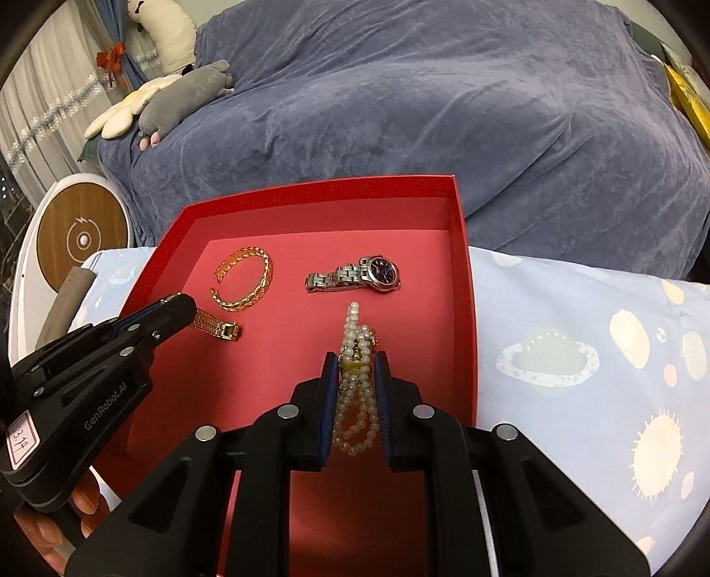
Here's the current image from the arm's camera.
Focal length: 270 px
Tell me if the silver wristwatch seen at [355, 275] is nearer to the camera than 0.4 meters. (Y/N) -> Y.
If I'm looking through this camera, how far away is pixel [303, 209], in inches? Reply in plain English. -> The camera sees pixel [303, 209] at a depth of 8.1 inches.
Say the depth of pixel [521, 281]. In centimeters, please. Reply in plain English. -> The depth of pixel [521, 281] is 15.9 centimeters.
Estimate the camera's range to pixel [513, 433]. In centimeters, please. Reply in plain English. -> The camera sees pixel [513, 433] at a depth of 6.1 centimeters.
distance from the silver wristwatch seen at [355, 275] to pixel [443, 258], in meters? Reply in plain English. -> A straight line from the silver wristwatch seen at [355, 275] to pixel [443, 258] would be 0.064 meters long.
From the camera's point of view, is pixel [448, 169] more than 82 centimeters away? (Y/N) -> N.
